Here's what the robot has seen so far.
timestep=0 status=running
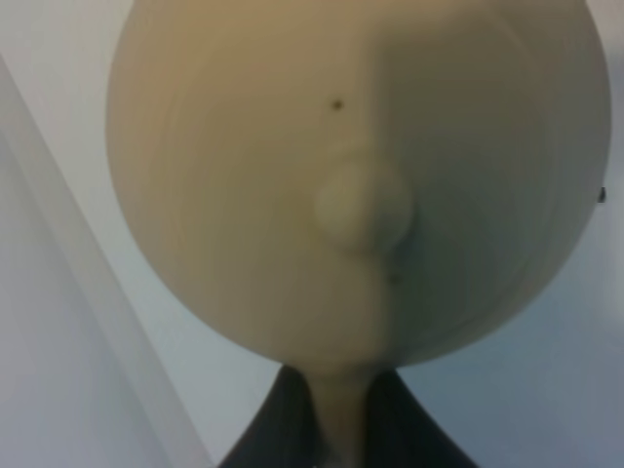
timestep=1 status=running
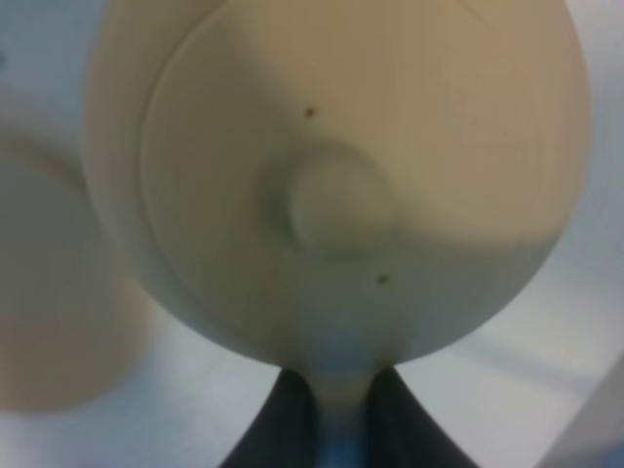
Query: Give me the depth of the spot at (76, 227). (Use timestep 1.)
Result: Estimated at 20.7 cm.
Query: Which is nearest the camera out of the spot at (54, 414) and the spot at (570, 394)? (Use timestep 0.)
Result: It's the spot at (570, 394).
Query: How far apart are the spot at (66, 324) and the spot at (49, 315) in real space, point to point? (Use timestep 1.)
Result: Just about 0.7 cm.
